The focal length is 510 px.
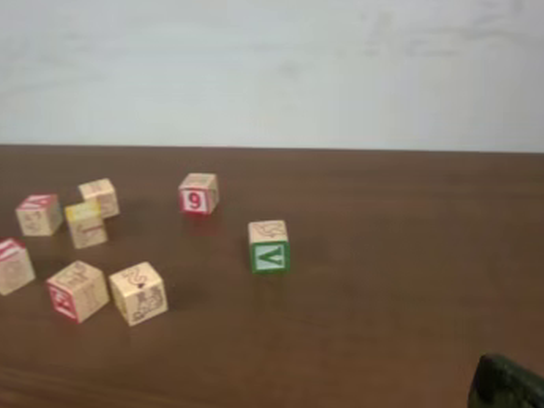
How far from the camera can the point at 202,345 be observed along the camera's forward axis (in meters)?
0.35

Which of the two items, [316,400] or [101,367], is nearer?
[316,400]

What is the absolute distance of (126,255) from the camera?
17.50 inches

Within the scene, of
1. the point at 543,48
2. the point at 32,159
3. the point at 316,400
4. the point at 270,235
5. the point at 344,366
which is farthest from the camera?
the point at 32,159

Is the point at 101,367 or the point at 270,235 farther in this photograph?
the point at 270,235

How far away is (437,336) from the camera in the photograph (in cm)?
35.4

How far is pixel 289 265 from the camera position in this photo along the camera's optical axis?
42.7 centimetres

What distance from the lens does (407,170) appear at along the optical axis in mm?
568

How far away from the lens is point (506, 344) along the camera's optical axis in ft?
1.14

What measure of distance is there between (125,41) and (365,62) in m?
0.28

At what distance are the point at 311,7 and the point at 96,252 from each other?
34.2cm

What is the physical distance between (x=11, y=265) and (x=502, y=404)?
1.295 ft

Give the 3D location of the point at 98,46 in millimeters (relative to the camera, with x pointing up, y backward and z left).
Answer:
(194, -606, 214)

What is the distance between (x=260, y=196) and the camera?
1.750 feet

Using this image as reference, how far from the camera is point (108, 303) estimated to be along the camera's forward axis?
0.39 m

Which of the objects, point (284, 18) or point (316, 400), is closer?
point (316, 400)

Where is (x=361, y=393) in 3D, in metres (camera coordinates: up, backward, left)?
(-0.112, -0.313, -0.052)

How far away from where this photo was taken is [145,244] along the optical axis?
0.46 m

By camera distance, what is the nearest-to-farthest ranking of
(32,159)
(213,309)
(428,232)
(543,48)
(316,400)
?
(316,400)
(213,309)
(428,232)
(543,48)
(32,159)

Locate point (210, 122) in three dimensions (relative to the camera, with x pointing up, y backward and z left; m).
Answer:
(0.103, -0.638, 0.079)

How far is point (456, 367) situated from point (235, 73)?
405mm

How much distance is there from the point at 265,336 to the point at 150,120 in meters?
0.39

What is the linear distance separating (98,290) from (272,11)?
35.8 centimetres
